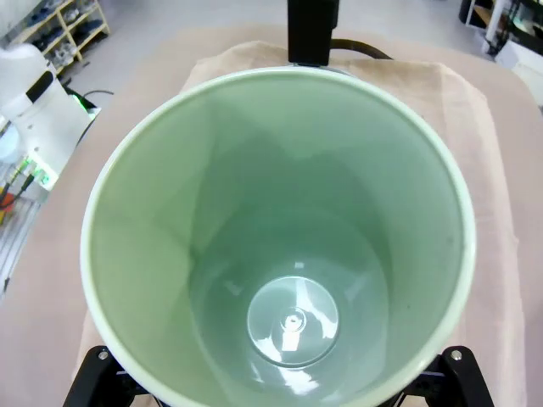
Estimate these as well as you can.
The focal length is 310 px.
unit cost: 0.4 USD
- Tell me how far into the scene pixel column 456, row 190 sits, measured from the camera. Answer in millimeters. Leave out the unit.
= 72
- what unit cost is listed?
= The listed unit cost is 0.4 USD.
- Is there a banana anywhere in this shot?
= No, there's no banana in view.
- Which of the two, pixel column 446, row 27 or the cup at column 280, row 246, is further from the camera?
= pixel column 446, row 27
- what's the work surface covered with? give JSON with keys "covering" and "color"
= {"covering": "cloth", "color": "beige"}
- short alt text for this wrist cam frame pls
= Looking down into a green container
